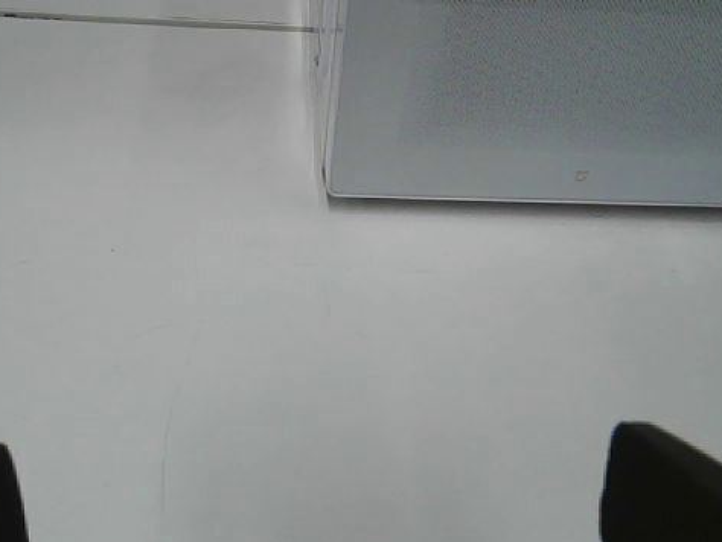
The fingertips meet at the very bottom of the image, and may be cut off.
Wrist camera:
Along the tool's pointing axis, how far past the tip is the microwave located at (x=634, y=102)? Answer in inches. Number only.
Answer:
15.5
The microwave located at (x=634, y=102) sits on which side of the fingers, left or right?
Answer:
right
